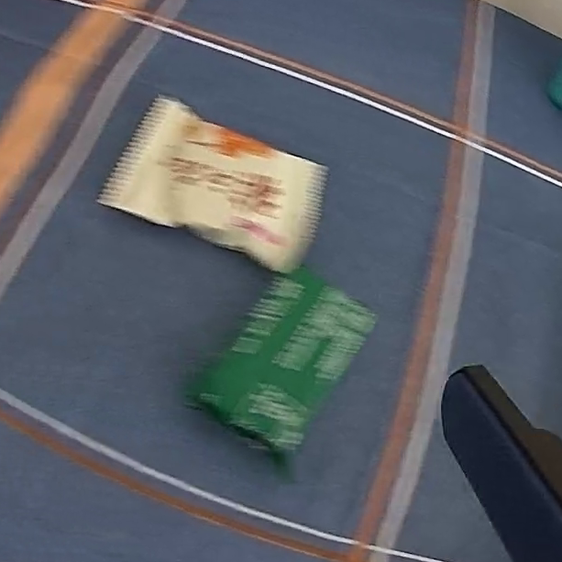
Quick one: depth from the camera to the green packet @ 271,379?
0.209 m
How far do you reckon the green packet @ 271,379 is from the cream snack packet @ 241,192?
0.087 m
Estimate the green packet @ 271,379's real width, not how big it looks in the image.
0.042 m
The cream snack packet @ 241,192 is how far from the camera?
0.256 m
